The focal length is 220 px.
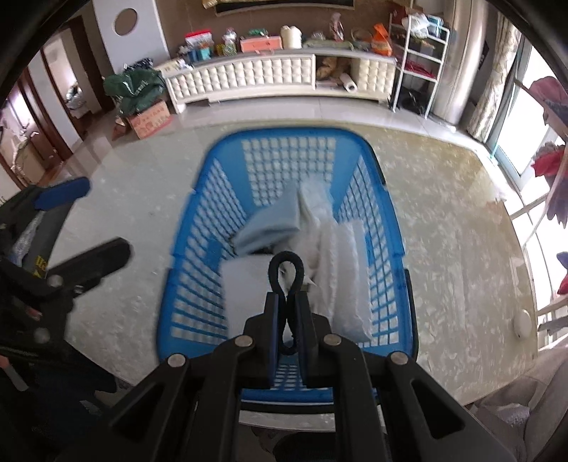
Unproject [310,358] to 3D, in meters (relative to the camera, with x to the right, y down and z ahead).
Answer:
(0.009, 0.042, 0.070)

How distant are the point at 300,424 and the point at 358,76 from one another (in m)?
1.78

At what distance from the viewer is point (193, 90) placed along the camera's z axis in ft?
4.06

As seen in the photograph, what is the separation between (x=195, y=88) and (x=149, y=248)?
1.55 m

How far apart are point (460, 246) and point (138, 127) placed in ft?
6.04

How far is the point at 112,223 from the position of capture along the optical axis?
1.121 feet

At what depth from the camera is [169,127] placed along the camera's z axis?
1.30 meters

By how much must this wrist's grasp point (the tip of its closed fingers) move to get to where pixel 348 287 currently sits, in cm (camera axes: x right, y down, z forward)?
(3.9, -0.8, 0.2)

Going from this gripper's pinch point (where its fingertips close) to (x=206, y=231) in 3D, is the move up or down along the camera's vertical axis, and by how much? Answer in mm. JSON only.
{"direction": "up", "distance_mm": 45}

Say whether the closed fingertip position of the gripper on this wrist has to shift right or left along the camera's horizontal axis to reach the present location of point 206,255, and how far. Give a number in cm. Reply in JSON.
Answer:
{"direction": "left", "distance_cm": 6.6}

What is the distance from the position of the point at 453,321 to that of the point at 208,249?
323 mm

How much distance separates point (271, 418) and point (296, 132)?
1.053 feet

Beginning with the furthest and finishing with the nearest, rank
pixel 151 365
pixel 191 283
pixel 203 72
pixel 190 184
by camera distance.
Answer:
pixel 203 72 > pixel 190 184 > pixel 151 365 > pixel 191 283

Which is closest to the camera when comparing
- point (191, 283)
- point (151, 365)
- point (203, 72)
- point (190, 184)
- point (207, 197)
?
point (191, 283)

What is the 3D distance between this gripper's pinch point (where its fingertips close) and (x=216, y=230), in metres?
0.10

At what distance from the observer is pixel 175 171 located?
39.4 cm

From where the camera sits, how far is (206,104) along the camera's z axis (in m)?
1.42

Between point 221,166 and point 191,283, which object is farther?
point 221,166

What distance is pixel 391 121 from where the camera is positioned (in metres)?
1.21

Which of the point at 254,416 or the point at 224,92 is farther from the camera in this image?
the point at 224,92

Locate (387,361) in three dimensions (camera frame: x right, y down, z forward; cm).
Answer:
(3.7, 4.3, 6.4)

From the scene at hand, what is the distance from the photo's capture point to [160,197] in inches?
14.16

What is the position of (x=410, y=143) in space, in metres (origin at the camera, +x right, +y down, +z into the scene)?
(0.288, -0.228, 0.404)

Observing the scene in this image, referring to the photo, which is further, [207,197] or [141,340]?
[141,340]

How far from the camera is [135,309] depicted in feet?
0.84

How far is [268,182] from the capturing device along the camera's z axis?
0.835ft

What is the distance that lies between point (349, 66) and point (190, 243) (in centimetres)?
187.9
